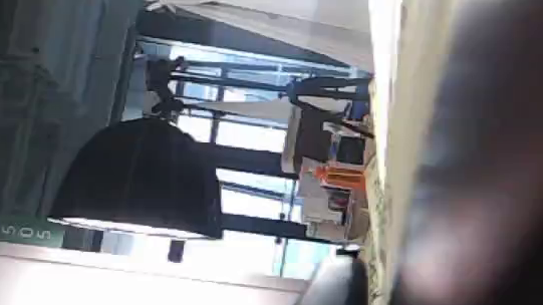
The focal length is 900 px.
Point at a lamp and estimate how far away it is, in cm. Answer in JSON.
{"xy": [141, 185], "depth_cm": 392.8}
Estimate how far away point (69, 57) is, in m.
5.279
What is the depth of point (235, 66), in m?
4.770
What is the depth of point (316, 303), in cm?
10.0
